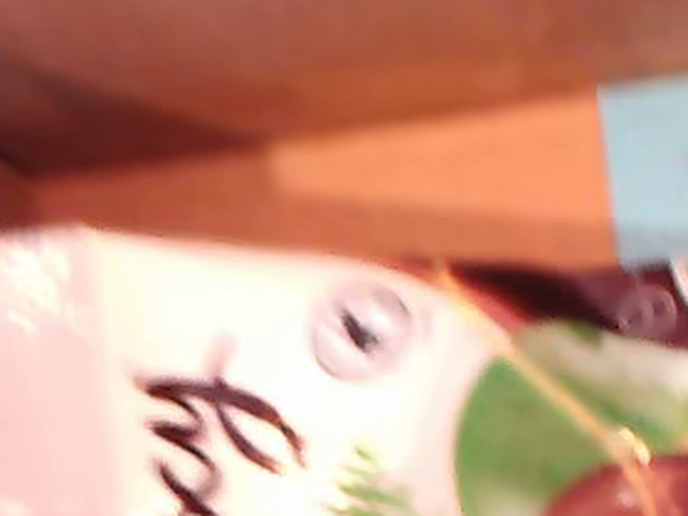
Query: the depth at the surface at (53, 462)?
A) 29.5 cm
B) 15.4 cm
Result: B
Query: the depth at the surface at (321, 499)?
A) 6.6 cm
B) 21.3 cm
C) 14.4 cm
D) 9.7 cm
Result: C
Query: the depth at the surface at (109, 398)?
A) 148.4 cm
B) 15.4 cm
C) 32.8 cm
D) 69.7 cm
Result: B
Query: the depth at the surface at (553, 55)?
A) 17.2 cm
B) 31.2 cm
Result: A
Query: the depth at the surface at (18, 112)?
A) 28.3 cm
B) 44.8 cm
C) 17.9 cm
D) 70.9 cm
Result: C
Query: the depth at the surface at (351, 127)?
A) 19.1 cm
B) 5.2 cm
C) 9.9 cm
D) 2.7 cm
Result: A
